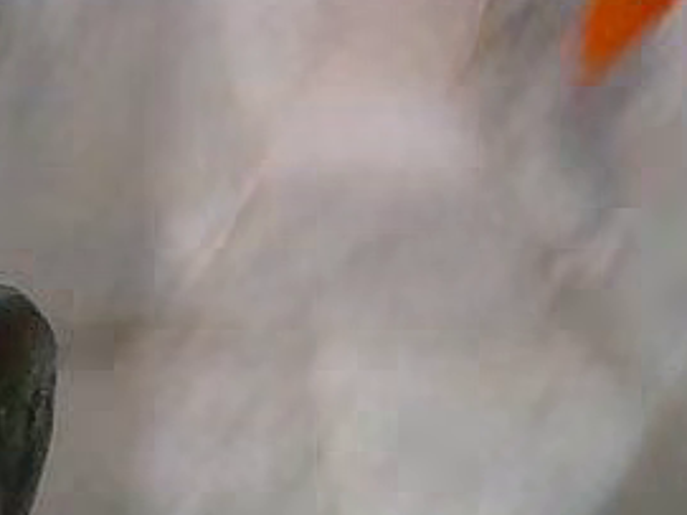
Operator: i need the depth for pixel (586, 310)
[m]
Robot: around 0.732 m
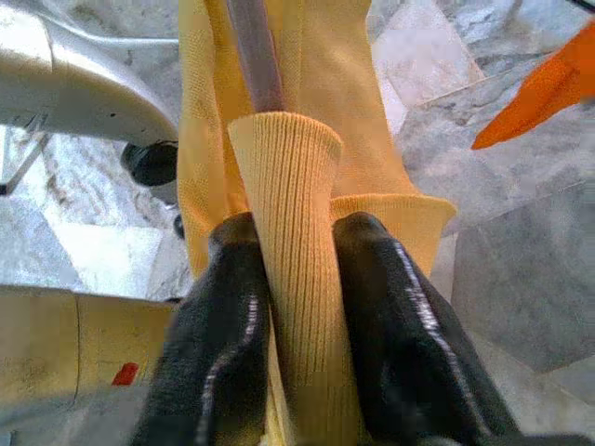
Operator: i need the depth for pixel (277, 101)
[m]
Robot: around 0.091 m
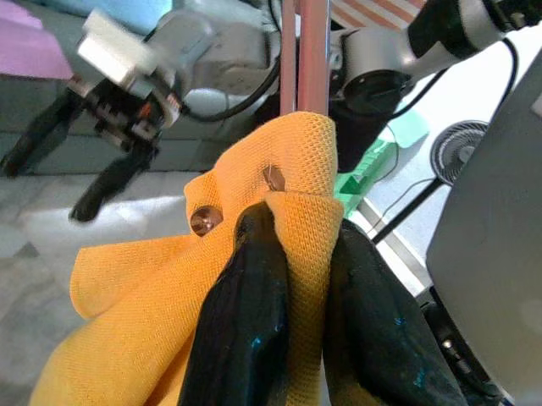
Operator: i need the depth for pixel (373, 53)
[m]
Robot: around 0.335 m
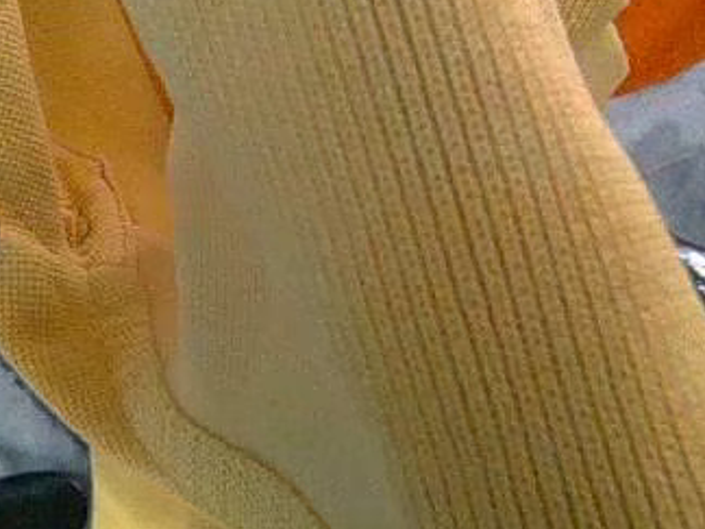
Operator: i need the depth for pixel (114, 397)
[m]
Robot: around 0.101 m
